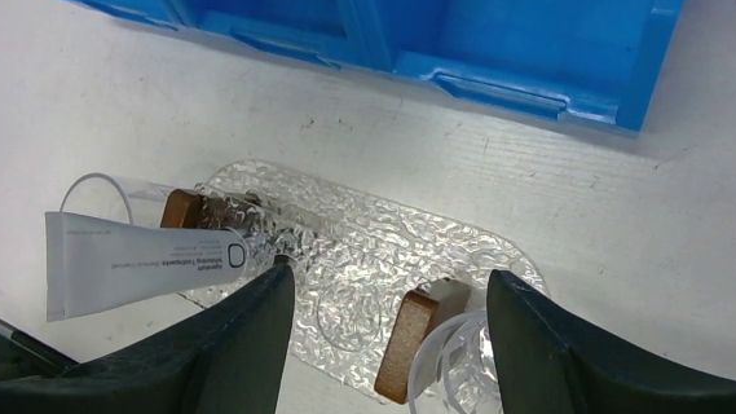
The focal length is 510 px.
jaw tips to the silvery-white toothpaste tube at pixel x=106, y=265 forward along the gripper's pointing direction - 6 cm.
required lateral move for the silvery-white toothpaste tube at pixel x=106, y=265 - Left.
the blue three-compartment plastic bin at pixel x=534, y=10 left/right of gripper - Right.
